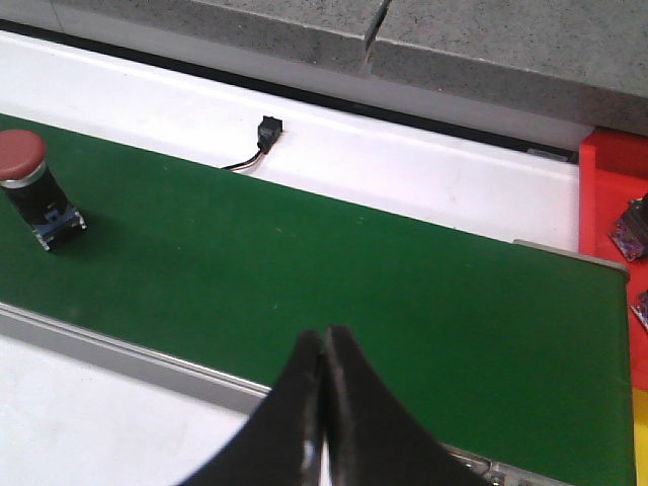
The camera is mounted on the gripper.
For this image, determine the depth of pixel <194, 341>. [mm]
297
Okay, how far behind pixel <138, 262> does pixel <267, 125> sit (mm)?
164
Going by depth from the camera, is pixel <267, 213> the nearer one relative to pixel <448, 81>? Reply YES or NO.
YES
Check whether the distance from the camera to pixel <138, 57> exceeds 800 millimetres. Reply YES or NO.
NO
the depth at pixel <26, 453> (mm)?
322
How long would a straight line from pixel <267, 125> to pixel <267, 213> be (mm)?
167
